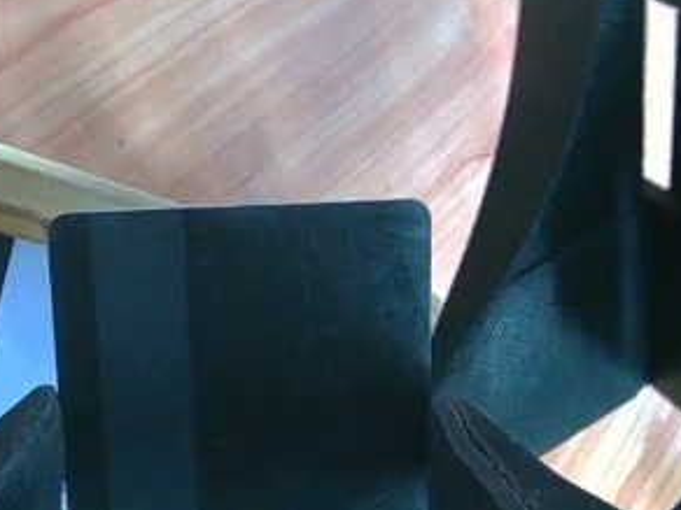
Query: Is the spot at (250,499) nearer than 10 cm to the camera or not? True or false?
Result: False.
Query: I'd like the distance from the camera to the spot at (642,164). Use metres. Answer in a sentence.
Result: The camera sees the spot at (642,164) at a depth of 0.182 m.
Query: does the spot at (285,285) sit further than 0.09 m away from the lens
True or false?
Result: True.
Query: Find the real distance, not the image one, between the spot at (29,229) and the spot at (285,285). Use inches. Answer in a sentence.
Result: Measured point to point, the spot at (29,229) and the spot at (285,285) are 3.1 in apart.
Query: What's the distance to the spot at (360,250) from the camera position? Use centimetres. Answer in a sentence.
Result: The z-distance from the camera to the spot at (360,250) is 14.3 cm.
